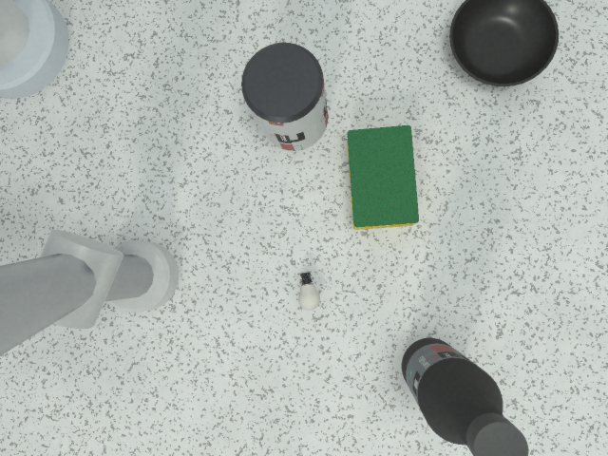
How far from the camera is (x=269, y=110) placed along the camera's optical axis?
427 millimetres

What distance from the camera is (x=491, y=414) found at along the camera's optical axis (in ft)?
0.947

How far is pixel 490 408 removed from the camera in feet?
0.999

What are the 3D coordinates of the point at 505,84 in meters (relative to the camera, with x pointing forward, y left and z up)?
(0.491, -0.204, 0.146)

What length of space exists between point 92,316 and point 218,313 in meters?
0.161

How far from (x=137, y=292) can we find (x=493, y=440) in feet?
1.121

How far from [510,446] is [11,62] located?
23.42 inches

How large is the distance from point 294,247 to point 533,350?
0.267 m

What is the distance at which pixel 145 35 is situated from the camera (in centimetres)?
56.2

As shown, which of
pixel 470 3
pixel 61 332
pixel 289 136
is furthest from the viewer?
pixel 61 332

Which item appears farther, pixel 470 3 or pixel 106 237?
pixel 106 237

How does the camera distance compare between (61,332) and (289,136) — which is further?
(61,332)

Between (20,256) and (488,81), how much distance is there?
0.548m

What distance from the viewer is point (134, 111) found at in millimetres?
555

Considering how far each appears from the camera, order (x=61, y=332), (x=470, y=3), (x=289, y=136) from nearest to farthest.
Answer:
(x=289, y=136) < (x=470, y=3) < (x=61, y=332)

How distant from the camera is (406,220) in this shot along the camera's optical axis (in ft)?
1.576

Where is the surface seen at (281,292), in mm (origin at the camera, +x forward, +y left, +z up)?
(523, 24, -69)

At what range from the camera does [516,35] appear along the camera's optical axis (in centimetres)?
52.0

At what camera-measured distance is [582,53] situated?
1.694 feet

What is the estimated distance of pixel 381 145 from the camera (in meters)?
0.489

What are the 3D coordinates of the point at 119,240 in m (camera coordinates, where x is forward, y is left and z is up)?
(0.544, 0.207, -0.014)

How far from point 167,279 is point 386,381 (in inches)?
9.85
